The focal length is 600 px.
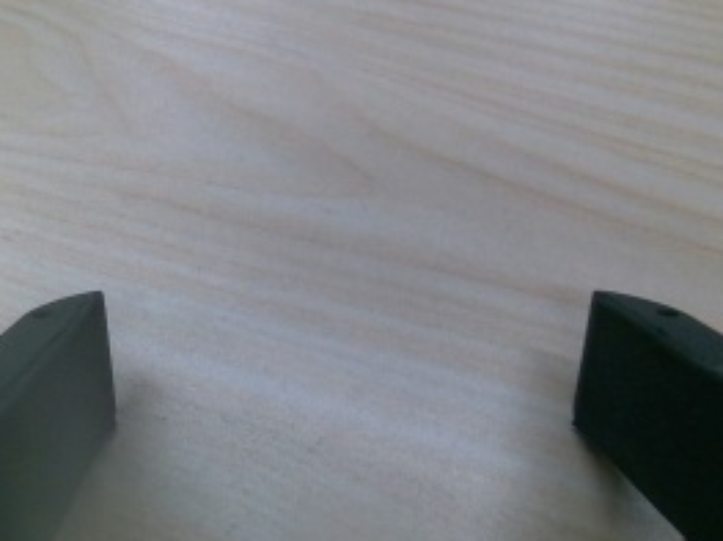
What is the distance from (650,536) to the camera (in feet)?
0.325

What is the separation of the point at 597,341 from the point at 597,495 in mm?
32

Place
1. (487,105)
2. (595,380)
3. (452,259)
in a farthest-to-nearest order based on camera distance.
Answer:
(487,105)
(452,259)
(595,380)

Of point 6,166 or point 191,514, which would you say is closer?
point 191,514

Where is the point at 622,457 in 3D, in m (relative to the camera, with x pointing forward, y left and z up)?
(0.084, -0.035, -0.025)

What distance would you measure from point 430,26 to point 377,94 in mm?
28

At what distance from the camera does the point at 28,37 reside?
142 millimetres

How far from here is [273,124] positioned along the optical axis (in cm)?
13.4

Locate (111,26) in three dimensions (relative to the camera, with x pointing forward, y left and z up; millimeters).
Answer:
(146, 63, 62)

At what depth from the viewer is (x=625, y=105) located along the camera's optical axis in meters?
0.147

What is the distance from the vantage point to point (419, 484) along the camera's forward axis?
0.099m

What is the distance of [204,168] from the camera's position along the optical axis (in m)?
0.126

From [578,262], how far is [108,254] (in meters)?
0.093

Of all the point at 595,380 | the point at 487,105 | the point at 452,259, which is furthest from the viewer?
the point at 487,105

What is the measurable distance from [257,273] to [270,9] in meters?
0.078

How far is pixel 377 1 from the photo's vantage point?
0.520 ft

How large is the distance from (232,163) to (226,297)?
3.3 cm

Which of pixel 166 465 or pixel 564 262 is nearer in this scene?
pixel 166 465

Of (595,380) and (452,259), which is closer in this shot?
(595,380)

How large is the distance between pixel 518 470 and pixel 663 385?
1.36 inches

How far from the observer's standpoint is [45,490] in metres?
0.066

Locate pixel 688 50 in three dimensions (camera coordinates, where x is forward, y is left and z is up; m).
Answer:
(0.158, -0.080, 0.054)

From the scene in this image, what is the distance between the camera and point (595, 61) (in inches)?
6.03
